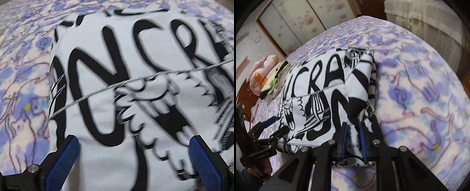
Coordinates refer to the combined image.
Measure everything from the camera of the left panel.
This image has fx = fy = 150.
Question: What is the distance between the camera and the purple-flowered cover at (x=8, y=114)? Tell me briefly.
Answer: Depth: 214 mm.

Question: What is the distance between the camera and the surface at (x=80, y=93)? Tell me briefly.
Answer: Depth: 147 mm.

Question: What is the distance between the camera and the surface at (x=85, y=117)? Tell me briefly.
Answer: Depth: 133 mm.

Question: What is the distance between the camera and the surface at (x=198, y=104)? Tell me briefly.
Answer: Depth: 134 mm.

Question: What is the distance between the camera and the surface at (x=20, y=94)? Tell me briefly.
Answer: Depth: 236 mm.

Question: What is the distance between the camera and the surface at (x=203, y=133)? Tell me briefly.
Answer: Depth: 118 mm.

Question: nearer the camera? the surface at (x=11, y=95) or the surface at (x=151, y=63)
Answer in a sentence.
Answer: It looks like the surface at (x=151, y=63) is nearer.

